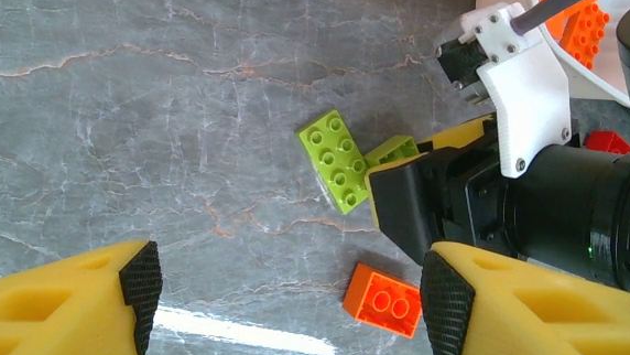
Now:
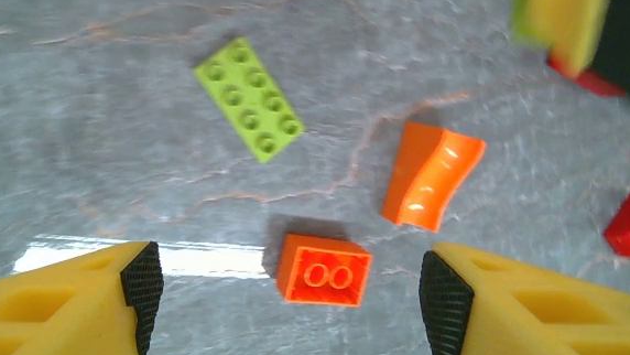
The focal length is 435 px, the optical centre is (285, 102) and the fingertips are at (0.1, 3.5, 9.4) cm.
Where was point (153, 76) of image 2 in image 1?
[279, 112]
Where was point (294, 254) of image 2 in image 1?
[366, 278]
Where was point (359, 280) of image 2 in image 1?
[414, 313]
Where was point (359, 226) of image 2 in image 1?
[413, 269]
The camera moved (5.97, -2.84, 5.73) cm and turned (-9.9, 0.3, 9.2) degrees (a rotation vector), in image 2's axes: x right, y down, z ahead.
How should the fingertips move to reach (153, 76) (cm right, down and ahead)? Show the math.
Same point in image 1: (279, 112)
Lens distortion: small
Without the rotation = (279, 112) rotated by (9.9, -0.3, -9.2) degrees = (272, 38)
Shift in x = 272 - 153 = 119 px
Pixels from centre = 272 - 285 = -13 px
Depth = (focal length * move right - pixels from centre * move ahead) / shift = (435 * 5.97 - (-13) * 5.73) / 119 = (2596.95 - (-74.49)) / 119 = 2671.44 / 119 = 22.4 cm
Right of the camera = (x - centre x) * depth / focal length = (153 - 285) * 22.4 / 435 = -6.8 cm
Down from the camera = (y - centre y) * depth / focal length = (76 - 102) * 22.4 / 435 = -1.3 cm
Offset = (right, down, depth) - fingertips = (-6.8, -1.3, 22.4) - (0.1, 3.5, 9.4) = (-6.9, -4.8, 13.0) cm
If I closed now, would that point be between the fingertips? no
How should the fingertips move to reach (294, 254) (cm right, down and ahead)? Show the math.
Same point in image 1: (366, 278)
Lens distortion: small
Without the rotation = (366, 278) rotated by (9.9, -0.3, -9.2) degrees = (380, 182)
Shift in x = 380 - 294 = 86 px
Pixels from centre = 380 - 285 = 95 px
Depth = (focal length * move right - pixels from centre * move ahead) / shift = (435 * 5.97 - 95 * 5.73) / 86 = (2596.95 - 544.35) / 86 = 2052.6 / 86 = 23.9 cm
Right of the camera = (x - centre x) * depth / focal length = (294 - 285) * 23.9 / 435 = 0.5 cm
Down from the camera = (y - centre y) * depth / focal length = (254 - 102) * 23.9 / 435 = 8.4 cm
Offset = (right, down, depth) - fingertips = (0.5, 8.4, 23.9) - (0.1, 3.5, 9.4) = (0.4, 4.9, 14.5) cm
If I closed now, would that point be between the fingertips? no
